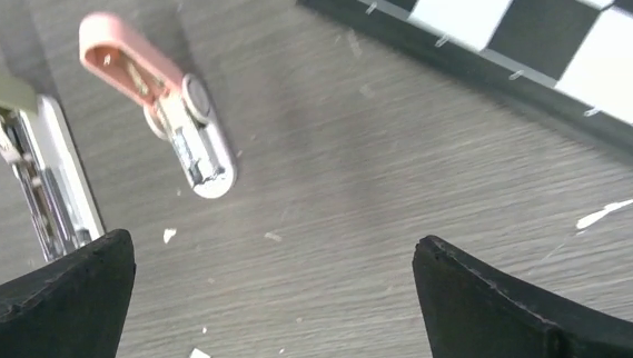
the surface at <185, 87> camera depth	24cm.
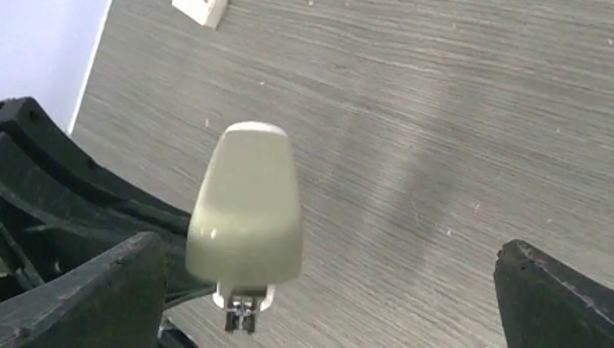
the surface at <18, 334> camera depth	9cm.
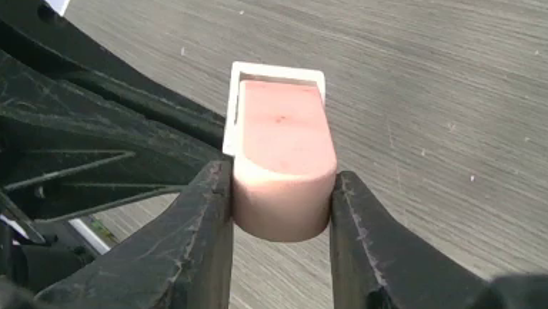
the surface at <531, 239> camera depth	32cm.
